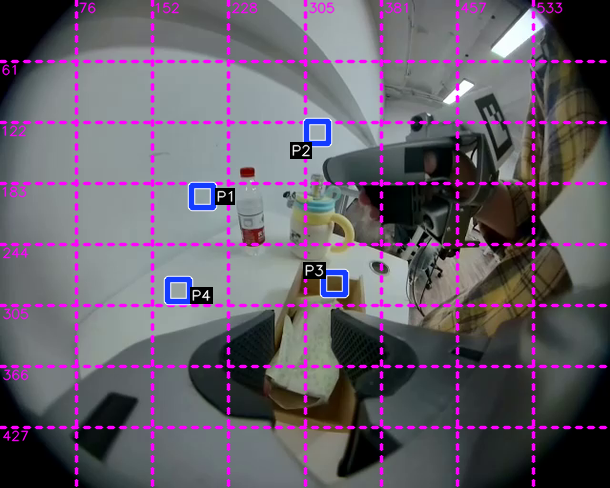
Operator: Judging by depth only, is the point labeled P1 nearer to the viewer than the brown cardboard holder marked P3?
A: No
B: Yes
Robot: A
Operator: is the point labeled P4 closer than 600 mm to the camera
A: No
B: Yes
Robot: B
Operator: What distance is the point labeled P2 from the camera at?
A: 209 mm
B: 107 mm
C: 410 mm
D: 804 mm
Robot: D
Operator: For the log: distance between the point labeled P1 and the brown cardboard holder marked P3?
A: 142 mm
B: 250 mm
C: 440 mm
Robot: C
